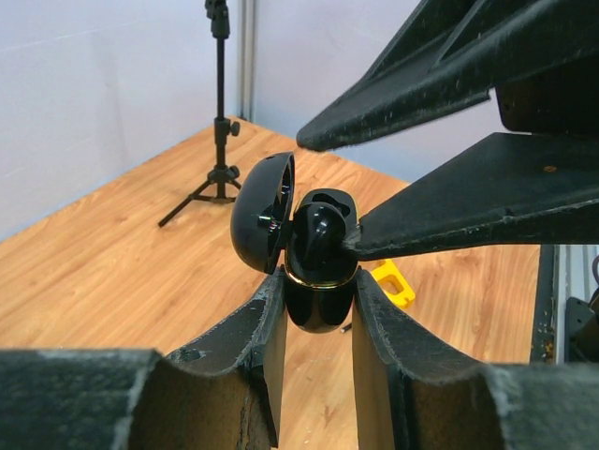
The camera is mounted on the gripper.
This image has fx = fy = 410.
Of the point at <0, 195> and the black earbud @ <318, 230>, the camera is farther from the point at <0, 195>.
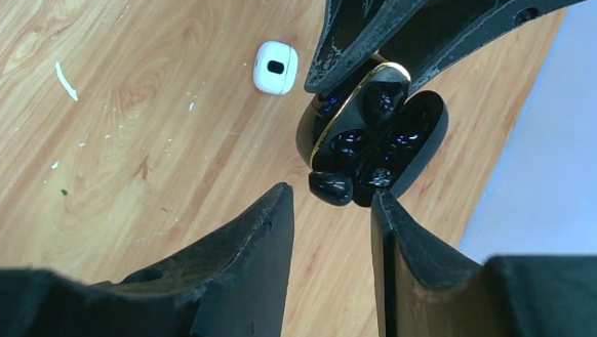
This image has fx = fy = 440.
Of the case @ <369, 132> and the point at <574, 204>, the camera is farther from the point at <574, 204>.
